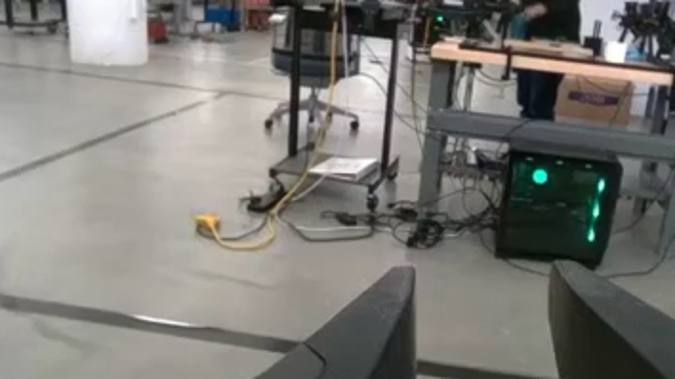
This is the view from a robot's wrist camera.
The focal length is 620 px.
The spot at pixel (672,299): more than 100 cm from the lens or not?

Yes

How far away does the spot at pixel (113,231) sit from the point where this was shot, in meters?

The depth is 2.578 m.

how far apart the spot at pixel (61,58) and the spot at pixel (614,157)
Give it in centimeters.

Close to 486.5 cm.

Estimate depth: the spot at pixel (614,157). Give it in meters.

I'd say 2.344 m.

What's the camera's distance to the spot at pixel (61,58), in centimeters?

That's 563.7 cm.

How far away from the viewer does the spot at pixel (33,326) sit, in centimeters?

About 193.4 cm.

